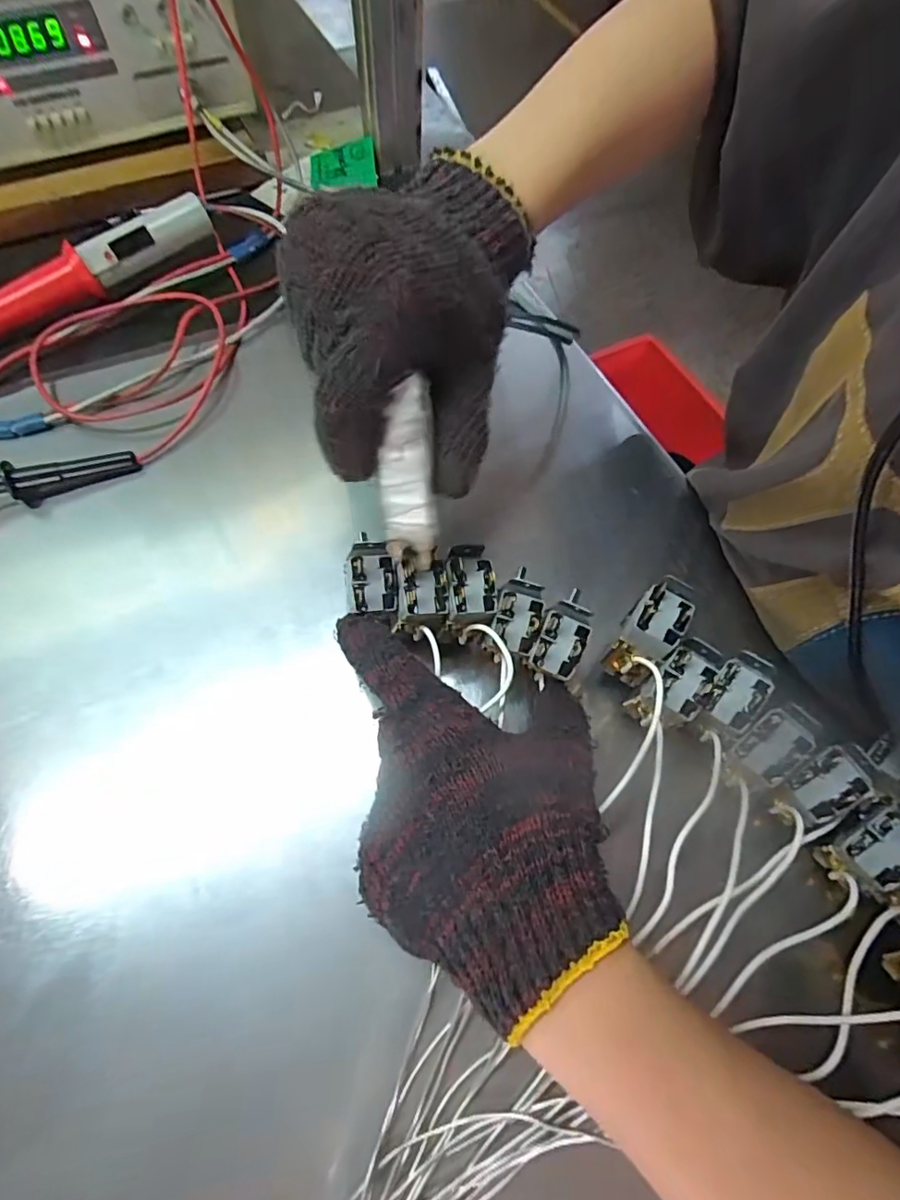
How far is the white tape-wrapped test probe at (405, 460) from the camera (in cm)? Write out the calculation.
Opposite edges: (405, 379), (415, 570)
Physical size ≈ 8.1 cm
Apparent size = √((415 − 405)² + (570 − 379)²) = 191 px
Focal length ≈ 540 px
Distance = focal length × physical size / apparent size = 540 × 8.1 / 191 = 22.9 cm
